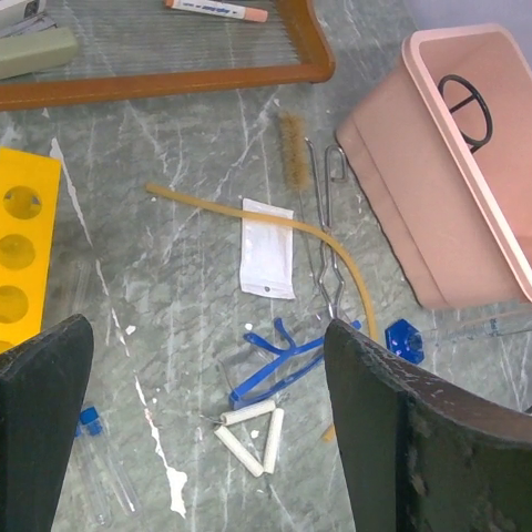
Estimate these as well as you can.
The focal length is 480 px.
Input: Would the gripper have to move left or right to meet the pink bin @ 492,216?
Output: Right
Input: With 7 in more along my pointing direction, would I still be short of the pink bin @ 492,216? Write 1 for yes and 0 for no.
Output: 1
